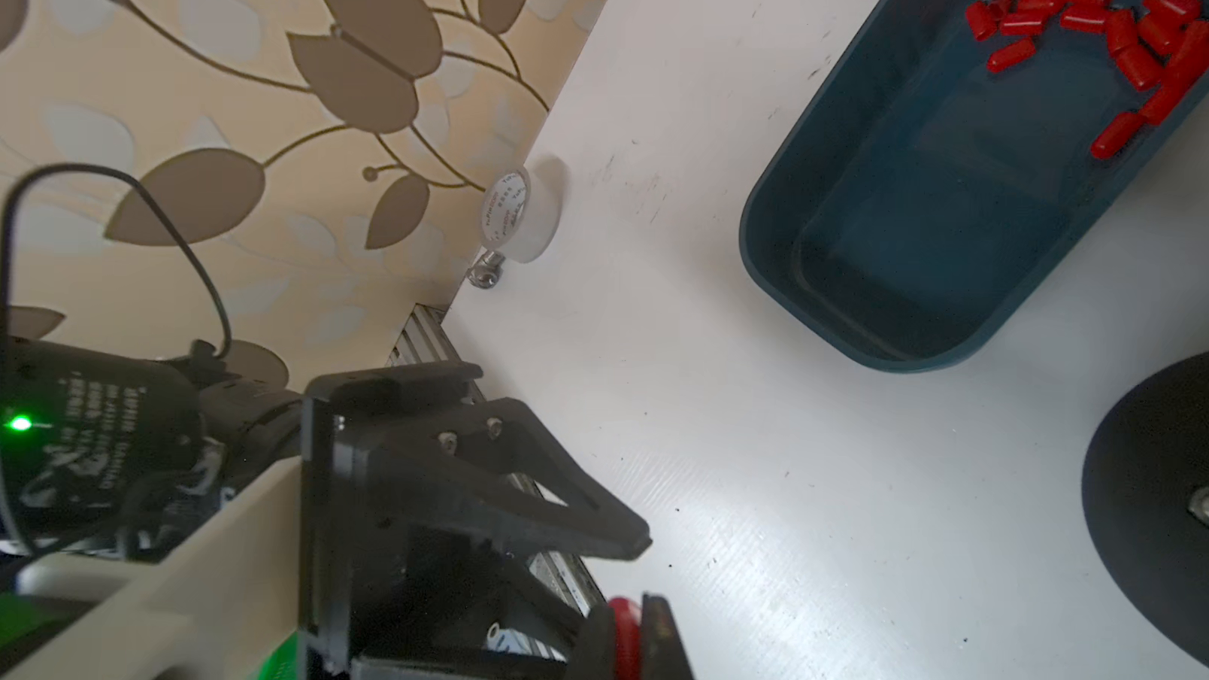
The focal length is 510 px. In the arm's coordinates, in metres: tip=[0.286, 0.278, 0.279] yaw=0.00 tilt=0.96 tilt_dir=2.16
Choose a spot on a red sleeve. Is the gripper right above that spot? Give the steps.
Red sleeve: pixel (624, 654)
Where the gripper would land: (907, 549)
Offset right in the image ~ 0.007 m (measured in the arm's xy plane; from this camera angle, the point appears left of the landing spot)
Offset up in the image ~ 0.000 m
Image right, in the arm's axes = (cos(yaw), sin(yaw)) = (cos(0.00), sin(0.00)) = (1.000, 0.000)
Image up, in the arm's axes = (-sin(yaw), cos(yaw)) = (0.000, 1.000)
Move = offset right * image right + offset up * image up = 0.007 * (1.000, 0.000) + 0.000 * (0.000, 1.000) = (0.007, 0.000) m
Target = tip + move = (0.286, 0.278) + (0.007, 0.000) = (0.293, 0.278) m
Distance to move = sqrt(0.007**2 + 0.000**2) = 0.007 m
Lined up (within 0.02 m)? 0.007 < 0.02, so yes
